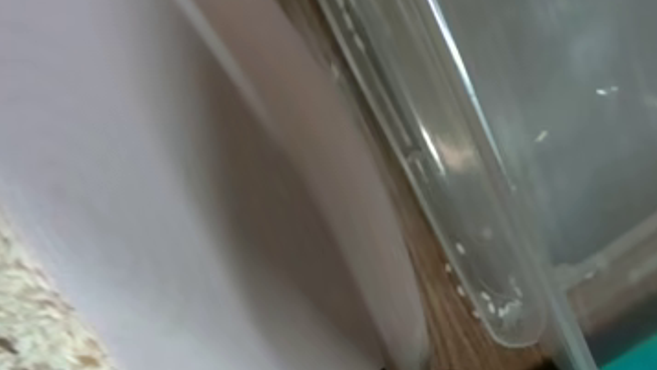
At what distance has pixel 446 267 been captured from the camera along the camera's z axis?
0.265 meters

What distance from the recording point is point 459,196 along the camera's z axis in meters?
0.254

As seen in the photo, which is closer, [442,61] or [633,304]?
[442,61]

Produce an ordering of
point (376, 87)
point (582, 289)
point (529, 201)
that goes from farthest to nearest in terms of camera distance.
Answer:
1. point (582, 289)
2. point (529, 201)
3. point (376, 87)

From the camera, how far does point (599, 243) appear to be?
284mm

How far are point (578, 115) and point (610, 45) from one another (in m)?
0.033

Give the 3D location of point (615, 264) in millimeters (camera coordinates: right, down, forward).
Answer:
(149, 41, 292)

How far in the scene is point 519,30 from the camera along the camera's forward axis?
23.3cm

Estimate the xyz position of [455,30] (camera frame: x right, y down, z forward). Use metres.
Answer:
(0.050, -0.060, 0.228)

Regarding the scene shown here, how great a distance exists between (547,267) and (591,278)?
0.032 m

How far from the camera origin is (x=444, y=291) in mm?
270

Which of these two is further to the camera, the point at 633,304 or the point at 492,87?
the point at 633,304

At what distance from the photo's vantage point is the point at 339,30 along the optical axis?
0.219m

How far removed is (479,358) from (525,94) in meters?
0.134

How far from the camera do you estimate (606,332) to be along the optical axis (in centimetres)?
30.5

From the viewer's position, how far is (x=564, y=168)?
0.860ft

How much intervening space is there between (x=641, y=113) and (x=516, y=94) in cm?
7.0

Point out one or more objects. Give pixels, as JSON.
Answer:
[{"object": "white plate", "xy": [199, 166]}]
